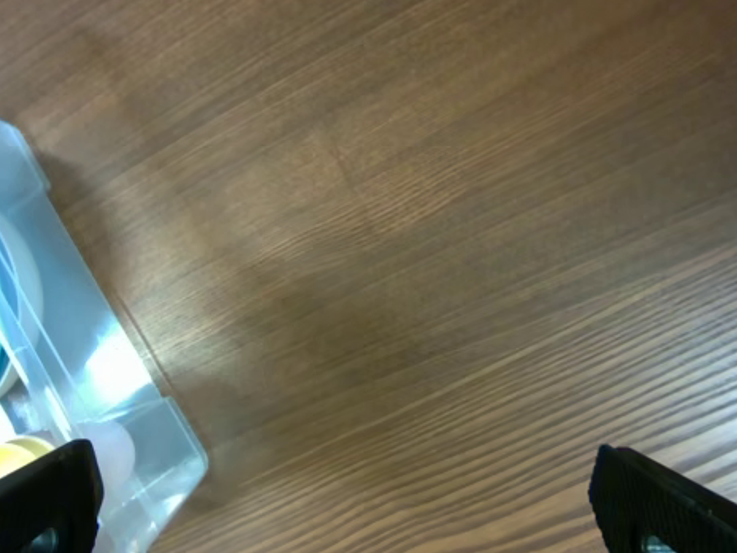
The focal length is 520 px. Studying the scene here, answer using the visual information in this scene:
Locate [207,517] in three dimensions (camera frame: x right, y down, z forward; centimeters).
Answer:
(-13.2, 19.6, 41.5)

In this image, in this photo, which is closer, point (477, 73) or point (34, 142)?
point (477, 73)

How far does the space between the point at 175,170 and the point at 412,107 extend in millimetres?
194

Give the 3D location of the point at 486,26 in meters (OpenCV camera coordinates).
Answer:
(0.086, -0.181, 0.374)

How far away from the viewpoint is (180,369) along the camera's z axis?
16.38 inches

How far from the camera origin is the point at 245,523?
411 mm

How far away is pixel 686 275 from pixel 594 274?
0.061 m

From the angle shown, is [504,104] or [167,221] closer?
[504,104]

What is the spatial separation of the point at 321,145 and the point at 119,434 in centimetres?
25.2

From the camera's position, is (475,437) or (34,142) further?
(34,142)

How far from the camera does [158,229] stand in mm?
416

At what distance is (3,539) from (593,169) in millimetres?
379

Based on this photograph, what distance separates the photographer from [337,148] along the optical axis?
39.2 centimetres

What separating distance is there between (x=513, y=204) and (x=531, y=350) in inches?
4.19

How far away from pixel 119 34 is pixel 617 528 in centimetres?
47.6

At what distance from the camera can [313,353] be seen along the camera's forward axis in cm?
39.9

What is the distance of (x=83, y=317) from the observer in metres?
0.383

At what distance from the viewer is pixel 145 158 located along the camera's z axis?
416 mm

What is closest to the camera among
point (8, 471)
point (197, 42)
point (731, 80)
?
point (8, 471)

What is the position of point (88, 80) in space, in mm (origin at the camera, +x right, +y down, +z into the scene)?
(-233, -163, 422)

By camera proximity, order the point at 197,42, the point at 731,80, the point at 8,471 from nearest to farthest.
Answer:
the point at 8,471 < the point at 731,80 < the point at 197,42

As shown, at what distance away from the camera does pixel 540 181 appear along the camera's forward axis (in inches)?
14.60

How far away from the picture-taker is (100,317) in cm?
40.7
